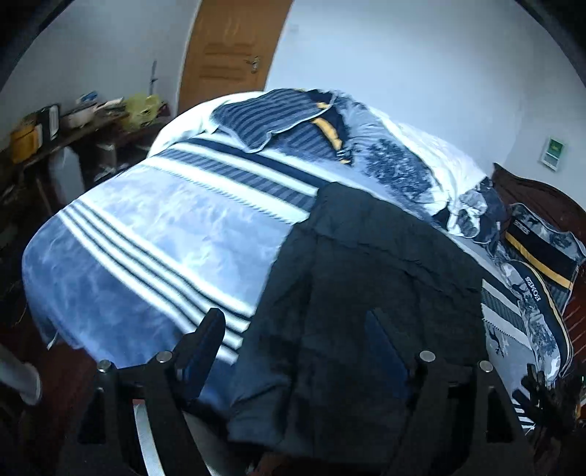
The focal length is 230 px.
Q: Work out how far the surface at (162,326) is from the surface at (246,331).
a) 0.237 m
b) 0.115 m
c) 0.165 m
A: b
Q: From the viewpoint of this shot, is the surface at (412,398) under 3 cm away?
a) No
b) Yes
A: a
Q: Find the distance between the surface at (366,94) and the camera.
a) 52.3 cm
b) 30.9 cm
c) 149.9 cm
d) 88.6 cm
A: c
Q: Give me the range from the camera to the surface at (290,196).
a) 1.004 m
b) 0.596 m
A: b
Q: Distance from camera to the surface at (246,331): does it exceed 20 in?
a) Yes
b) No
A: b
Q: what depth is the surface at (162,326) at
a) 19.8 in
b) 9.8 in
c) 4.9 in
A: b
